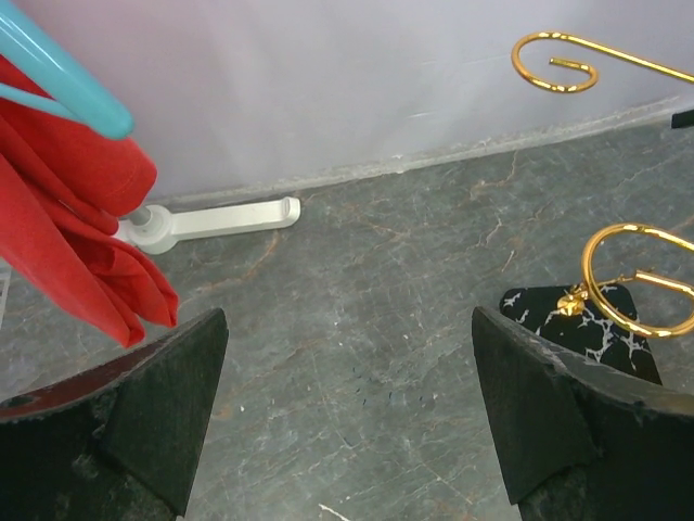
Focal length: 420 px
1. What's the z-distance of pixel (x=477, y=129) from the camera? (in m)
0.54 m
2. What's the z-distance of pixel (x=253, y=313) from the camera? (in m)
0.49 m
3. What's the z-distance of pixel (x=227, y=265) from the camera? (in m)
0.52 m
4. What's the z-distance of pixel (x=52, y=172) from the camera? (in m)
0.20 m
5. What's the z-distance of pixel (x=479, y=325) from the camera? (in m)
0.14 m
